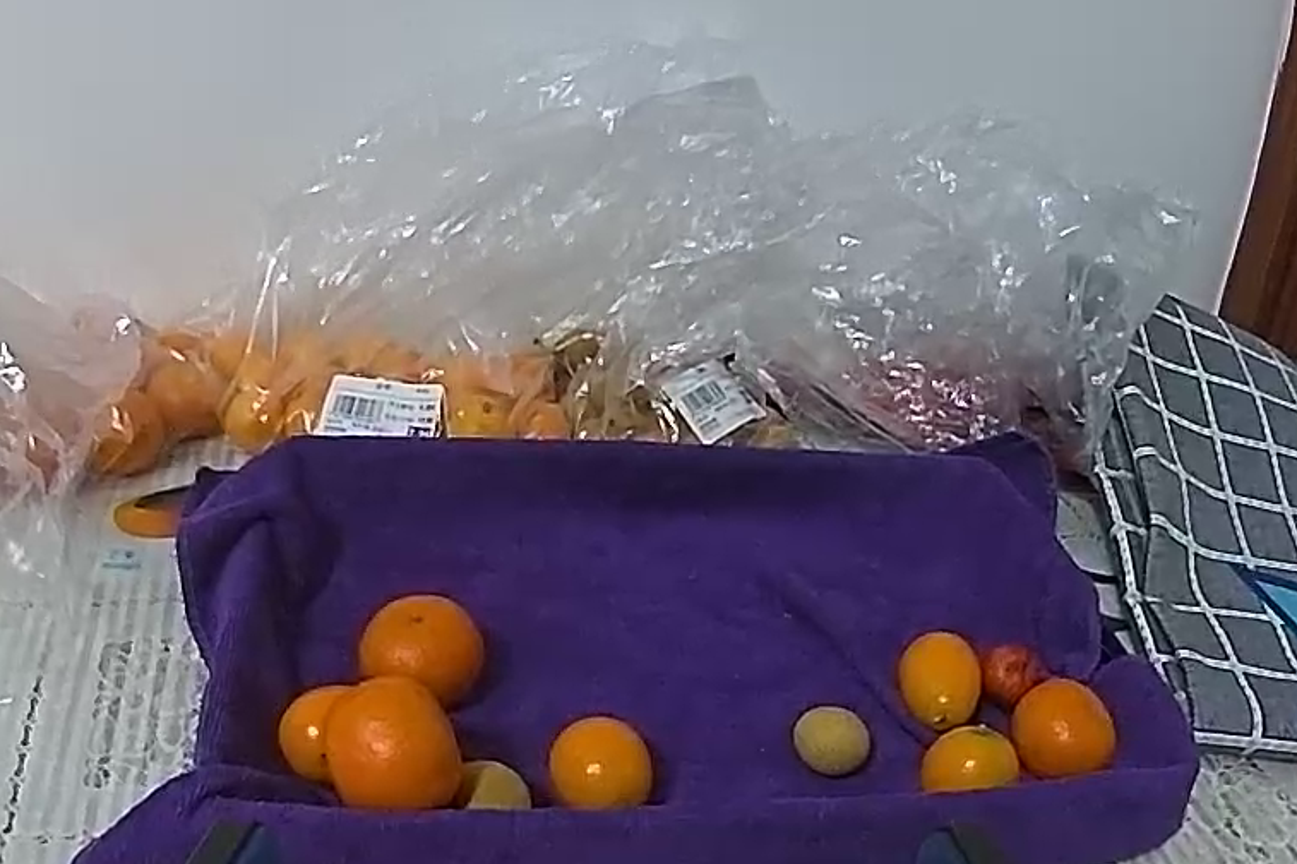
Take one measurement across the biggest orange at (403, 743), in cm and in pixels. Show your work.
True span ~ 4.0 cm
Endpoints: (324, 743), (456, 743)
Apparent span = 456 - 324 = 132 px
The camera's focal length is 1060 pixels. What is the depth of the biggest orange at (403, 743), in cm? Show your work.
Distance from the camera = focal length * true span / apparent span = 1060 * 4.0 / 132 = 32.1 cm
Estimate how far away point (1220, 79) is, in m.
0.61
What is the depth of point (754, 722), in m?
0.37
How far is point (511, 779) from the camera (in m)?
0.31
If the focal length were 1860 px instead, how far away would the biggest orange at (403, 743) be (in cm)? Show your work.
Distance from the camera = focal length * true span / apparent span = 1860 * 4.0 / 132 = 56.4 cm
